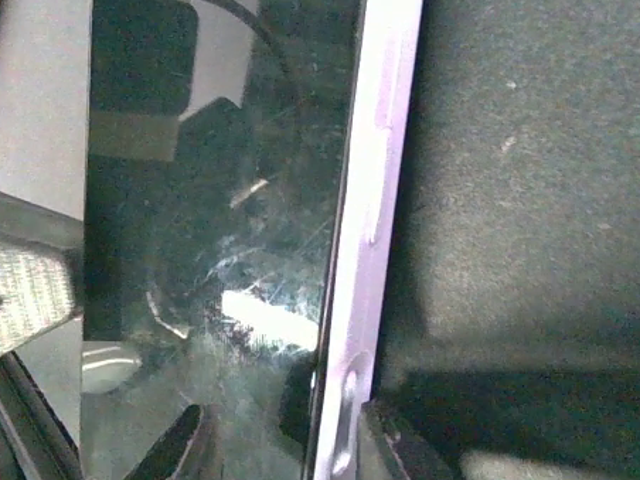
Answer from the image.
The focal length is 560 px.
From the camera, how far is the spot at (320, 149) (cm)? Just the number.

9.2

How far off is the spot at (174, 126) from whoever took this picture (cm)? Just the number.

11.2

ok so the spot at (593, 298) and the spot at (21, 422), which one is further away from the camera in this shot

spot at (21, 422)

What depth does the camera see the spot at (489, 228) at (cm)? Just the number.

8.3

